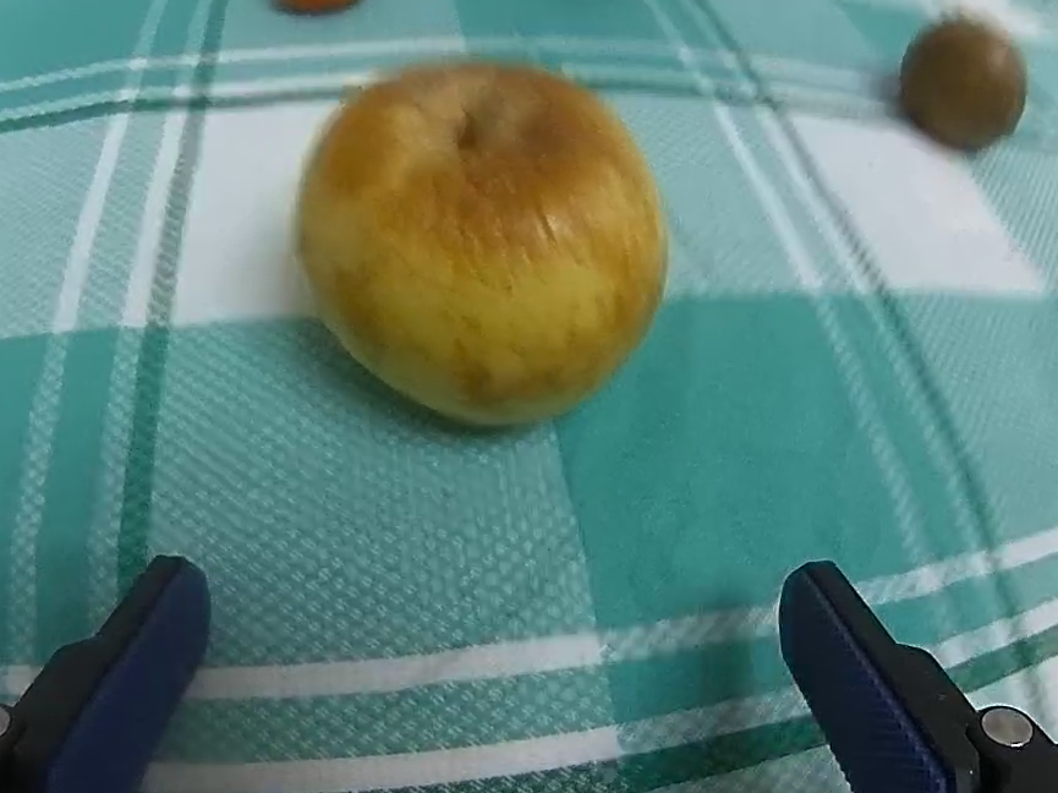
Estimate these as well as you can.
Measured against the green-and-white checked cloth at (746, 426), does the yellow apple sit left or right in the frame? left
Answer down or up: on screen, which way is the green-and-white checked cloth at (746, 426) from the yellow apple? down
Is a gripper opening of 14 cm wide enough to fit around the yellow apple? Yes.
